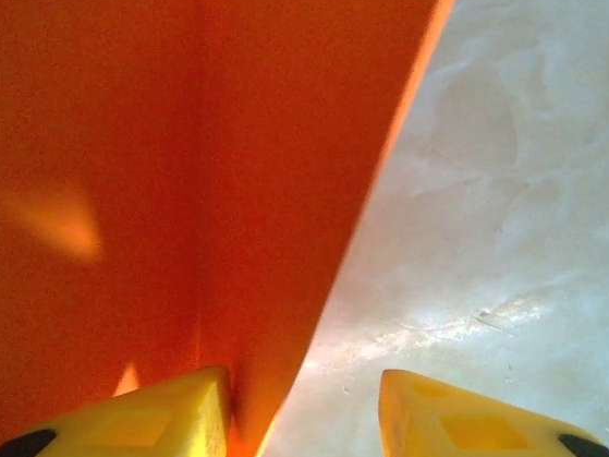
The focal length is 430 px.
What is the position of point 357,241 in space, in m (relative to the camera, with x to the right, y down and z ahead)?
(0.014, 0.003, 0.114)

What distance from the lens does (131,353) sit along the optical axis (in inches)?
4.80

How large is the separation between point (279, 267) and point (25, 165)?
2.77 inches

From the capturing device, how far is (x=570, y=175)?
0.364ft

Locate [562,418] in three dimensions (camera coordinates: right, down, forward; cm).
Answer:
(7.8, 5.7, 12.8)

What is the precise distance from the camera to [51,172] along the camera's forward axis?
0.356 ft

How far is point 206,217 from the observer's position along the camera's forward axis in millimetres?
113

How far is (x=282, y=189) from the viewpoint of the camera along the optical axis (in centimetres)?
9.7

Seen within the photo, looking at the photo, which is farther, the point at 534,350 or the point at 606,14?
the point at 534,350

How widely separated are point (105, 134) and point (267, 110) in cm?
4.4

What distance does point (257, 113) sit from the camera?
0.097 meters

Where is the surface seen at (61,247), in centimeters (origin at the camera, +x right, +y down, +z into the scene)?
(-6.5, 0.5, 11.3)

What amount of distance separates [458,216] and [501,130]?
24 mm

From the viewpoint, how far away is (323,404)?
12.6cm

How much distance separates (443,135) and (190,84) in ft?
0.212

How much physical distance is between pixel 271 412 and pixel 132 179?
6.8 centimetres

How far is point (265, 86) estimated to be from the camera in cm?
9.5

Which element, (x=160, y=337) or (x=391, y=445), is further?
(x=160, y=337)

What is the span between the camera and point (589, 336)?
0.399 ft

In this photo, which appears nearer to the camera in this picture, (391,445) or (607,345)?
(391,445)

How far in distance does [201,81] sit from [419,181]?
6.1cm
